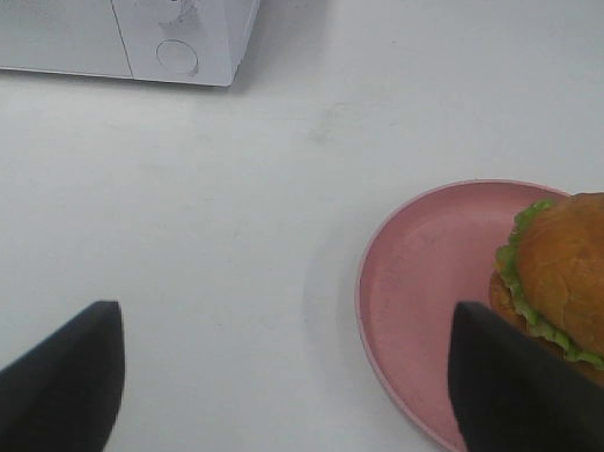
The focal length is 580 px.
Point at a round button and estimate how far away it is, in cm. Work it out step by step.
Location: (176, 56)
Opposite edges: (158, 50), (197, 63)
Span in pixels = sqrt((197 - 158)^2 + (63 - 50)^2) = 41 px
True span: about 3.5 cm
Depth = focal length * true span / span in pixels = 580 * 3.5 / 41 = 49.5 cm
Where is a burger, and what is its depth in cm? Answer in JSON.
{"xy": [574, 279], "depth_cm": 30.2}
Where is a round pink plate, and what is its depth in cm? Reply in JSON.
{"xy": [428, 261], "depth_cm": 41.2}
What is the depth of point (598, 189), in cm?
46.3
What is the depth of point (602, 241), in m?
0.300
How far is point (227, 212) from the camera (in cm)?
45.0
